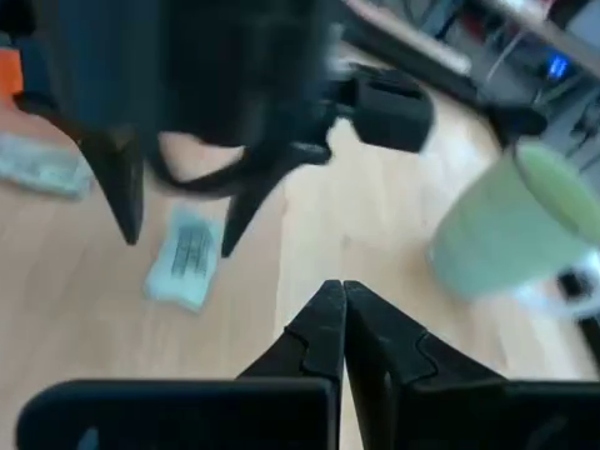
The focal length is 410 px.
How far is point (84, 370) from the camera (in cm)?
17.2
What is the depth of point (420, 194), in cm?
37.8
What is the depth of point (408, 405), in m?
0.06
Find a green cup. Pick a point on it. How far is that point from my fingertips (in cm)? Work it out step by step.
Where the fingertips would meet: pixel (340, 296), depth ≈ 10.9 cm
Green cup: pixel (528, 220), depth ≈ 24.7 cm
Ahead = object depth - fingertip depth = 24.7 - 10.9 = 13.8 cm
Right of the fingertips ≈ 12.8 cm
Down from the fingertips ≈ -2.3 cm
Straight-line distance = √(ahead² + right² + down²) = √(13.8² + 12.8² + (-2.3)²) = 19.0 cm
